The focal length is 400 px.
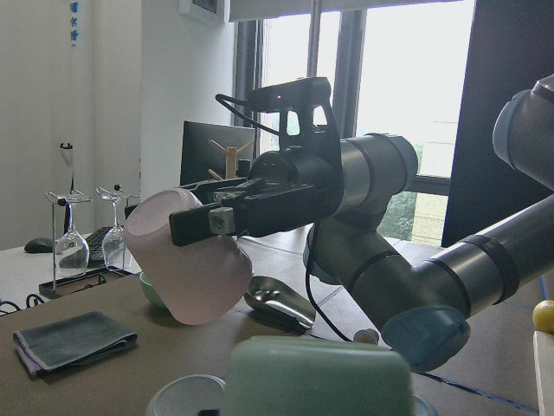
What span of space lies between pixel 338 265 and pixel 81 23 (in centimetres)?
248.9

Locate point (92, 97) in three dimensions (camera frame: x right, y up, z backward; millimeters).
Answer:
(-1137, 693, -2470)

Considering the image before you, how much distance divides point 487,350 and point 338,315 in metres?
0.257

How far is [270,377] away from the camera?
4.13 inches

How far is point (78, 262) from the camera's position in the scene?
40.22 inches

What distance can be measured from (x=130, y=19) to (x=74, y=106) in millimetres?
622

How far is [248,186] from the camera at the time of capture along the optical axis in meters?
0.300

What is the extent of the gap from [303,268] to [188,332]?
1.414ft

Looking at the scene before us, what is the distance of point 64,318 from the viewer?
675mm

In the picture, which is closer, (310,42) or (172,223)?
(172,223)

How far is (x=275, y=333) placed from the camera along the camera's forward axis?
26.56 inches

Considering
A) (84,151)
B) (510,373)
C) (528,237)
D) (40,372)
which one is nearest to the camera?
(528,237)

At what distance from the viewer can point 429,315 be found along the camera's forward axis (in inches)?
14.65

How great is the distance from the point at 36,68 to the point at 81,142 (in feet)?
1.642

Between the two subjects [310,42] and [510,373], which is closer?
[510,373]

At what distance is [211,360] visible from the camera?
1.907 feet

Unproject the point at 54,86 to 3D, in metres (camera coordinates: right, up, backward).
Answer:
(-1.378, 0.769, -2.488)

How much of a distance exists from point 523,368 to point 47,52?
283.8 centimetres

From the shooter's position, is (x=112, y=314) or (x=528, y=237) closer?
(x=528, y=237)

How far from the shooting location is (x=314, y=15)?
4.767 ft

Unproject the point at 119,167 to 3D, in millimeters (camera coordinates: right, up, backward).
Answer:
(-977, 263, -2484)

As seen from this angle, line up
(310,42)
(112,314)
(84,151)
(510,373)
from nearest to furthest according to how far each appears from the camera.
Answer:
(510,373)
(112,314)
(310,42)
(84,151)

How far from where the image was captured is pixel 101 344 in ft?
1.897
